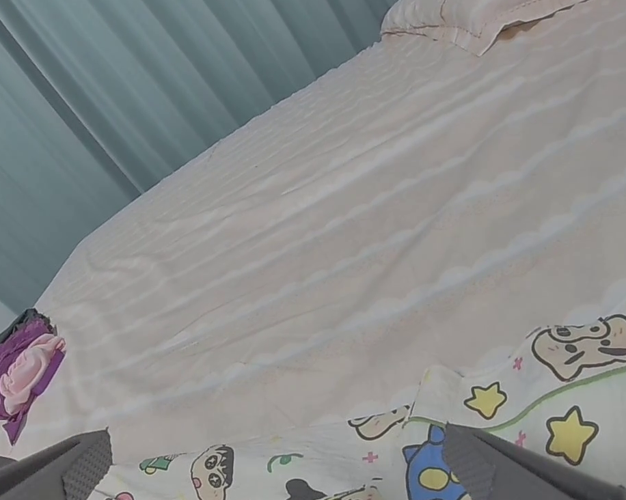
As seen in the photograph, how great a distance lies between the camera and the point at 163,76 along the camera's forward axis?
1.382 metres

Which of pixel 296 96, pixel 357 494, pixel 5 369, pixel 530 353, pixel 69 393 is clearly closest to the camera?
pixel 357 494

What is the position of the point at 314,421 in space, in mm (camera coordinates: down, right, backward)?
(114, 3, -222)

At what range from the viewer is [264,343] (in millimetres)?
303

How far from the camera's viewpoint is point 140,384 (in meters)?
0.347

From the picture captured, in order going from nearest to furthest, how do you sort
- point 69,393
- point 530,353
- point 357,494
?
point 357,494, point 530,353, point 69,393

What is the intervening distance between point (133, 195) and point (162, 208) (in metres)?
0.884

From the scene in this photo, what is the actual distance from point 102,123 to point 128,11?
21.00 inches

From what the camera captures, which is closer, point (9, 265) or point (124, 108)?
point (124, 108)

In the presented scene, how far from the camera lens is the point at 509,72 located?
439 millimetres

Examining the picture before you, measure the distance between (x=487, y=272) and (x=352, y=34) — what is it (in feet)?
4.930

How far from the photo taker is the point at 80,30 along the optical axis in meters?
1.203

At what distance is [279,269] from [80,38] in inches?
63.43

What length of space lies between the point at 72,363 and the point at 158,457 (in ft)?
1.272

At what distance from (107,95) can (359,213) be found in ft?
5.104

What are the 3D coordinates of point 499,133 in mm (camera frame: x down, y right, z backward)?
(-124, 202, -353)

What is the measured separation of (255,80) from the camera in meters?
1.451

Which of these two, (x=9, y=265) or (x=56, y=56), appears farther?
(x=9, y=265)

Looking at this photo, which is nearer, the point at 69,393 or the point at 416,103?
the point at 69,393

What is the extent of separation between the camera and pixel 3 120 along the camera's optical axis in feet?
4.367

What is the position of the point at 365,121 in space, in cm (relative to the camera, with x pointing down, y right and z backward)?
(-21.3, 9.1, -57.6)

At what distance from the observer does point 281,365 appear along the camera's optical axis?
10.77 inches

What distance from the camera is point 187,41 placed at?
1.318 metres
